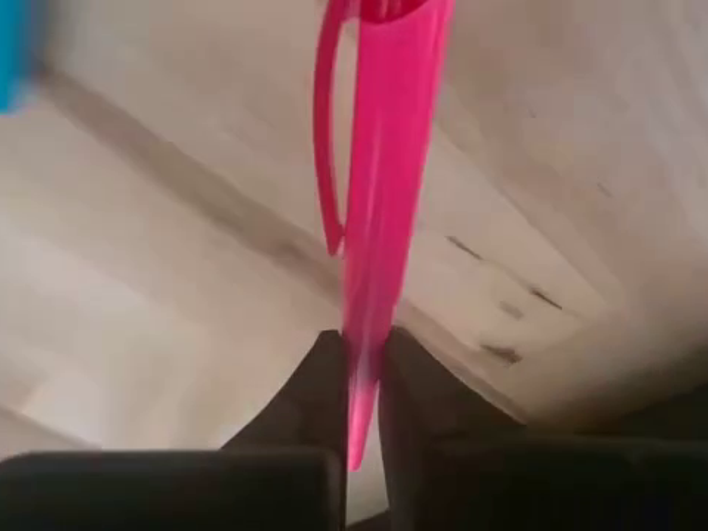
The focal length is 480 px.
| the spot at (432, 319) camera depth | 151 millimetres |
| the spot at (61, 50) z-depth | 92 millimetres |
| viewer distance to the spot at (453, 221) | 126 millimetres |
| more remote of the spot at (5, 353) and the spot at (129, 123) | The spot at (5, 353) |
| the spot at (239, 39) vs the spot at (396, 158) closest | The spot at (396, 158) |
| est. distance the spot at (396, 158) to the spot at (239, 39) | 46 millimetres |
